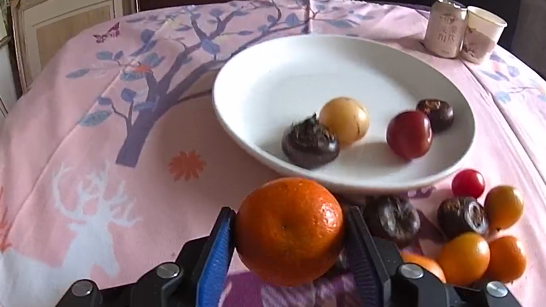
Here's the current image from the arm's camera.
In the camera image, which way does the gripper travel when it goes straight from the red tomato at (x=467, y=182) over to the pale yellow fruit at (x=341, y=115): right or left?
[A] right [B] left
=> [B] left
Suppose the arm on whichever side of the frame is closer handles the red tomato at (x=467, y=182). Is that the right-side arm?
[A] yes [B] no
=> [A] yes
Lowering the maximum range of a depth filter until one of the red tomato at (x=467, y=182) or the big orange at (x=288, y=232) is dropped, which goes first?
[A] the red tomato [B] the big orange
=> [A] the red tomato
